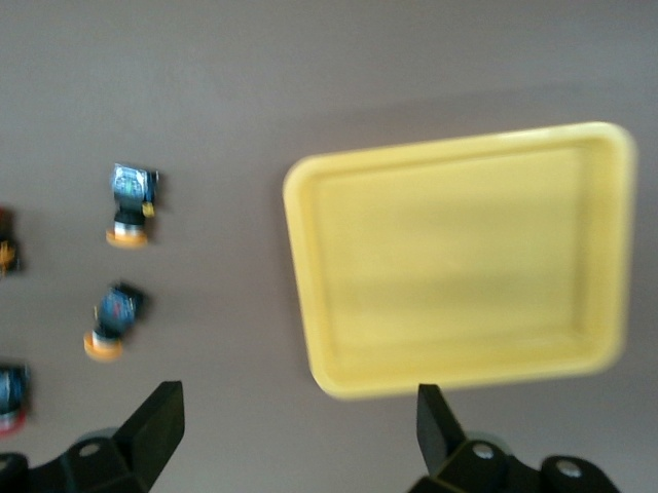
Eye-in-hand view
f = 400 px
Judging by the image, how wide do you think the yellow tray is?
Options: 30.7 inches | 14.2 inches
14.2 inches
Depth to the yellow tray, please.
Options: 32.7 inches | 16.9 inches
16.9 inches
